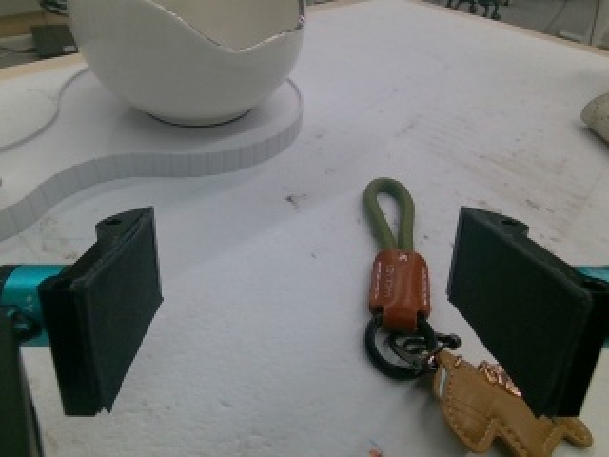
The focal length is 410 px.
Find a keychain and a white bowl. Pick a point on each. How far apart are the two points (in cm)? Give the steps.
Keychain: pixel (488, 414), depth ≈ 13.4 cm
White bowl: pixel (193, 58), depth ≈ 20.0 cm
Gap across the image ≈ 18.0 cm
Depth gap = 20.0 − 13.4 = 6.6 cm
Distance = √(gap across the image² + depth gap²) = √(18.0² + 6.6²) = 19.2 cm
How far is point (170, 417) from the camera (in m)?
0.136
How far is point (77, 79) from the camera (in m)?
0.295
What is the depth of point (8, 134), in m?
0.241
